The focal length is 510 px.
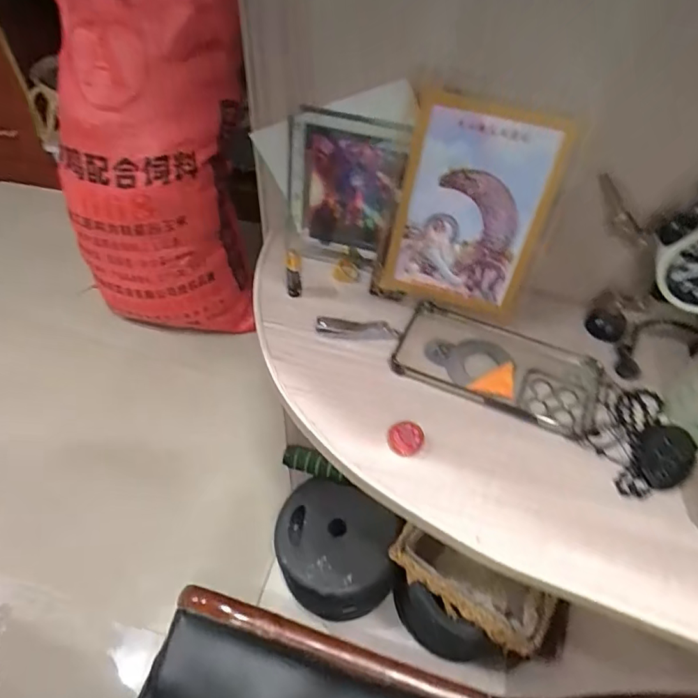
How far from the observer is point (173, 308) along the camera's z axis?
4.441 ft

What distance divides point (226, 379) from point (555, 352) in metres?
1.297

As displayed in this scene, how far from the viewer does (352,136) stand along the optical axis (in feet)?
1.382

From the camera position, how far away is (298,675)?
1.974 feet

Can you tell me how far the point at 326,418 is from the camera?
402 mm

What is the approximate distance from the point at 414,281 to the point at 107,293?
1.193 meters

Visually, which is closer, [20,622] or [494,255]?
[494,255]

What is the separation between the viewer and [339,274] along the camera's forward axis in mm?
497

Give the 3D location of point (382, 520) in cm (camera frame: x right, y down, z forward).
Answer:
(5.5, 28.4, 83.8)

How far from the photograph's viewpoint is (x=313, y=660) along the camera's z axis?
615 mm

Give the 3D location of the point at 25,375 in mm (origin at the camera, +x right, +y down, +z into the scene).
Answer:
(-1119, 92, 1752)

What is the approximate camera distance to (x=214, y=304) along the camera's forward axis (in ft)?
4.504

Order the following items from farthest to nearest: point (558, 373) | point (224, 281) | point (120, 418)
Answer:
1. point (120, 418)
2. point (224, 281)
3. point (558, 373)

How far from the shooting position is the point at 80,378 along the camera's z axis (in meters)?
1.683

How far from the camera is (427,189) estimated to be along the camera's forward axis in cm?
41.4

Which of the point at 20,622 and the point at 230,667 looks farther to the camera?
the point at 20,622

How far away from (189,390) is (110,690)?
81.1 cm

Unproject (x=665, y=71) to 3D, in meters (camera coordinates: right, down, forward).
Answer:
(0.216, -0.189, 0.346)

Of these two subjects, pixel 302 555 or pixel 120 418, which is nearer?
pixel 302 555

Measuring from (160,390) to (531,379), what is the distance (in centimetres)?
140.2

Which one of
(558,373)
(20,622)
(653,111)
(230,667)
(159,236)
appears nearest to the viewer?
(653,111)

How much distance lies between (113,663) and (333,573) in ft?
1.870

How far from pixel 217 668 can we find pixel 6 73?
1.818m
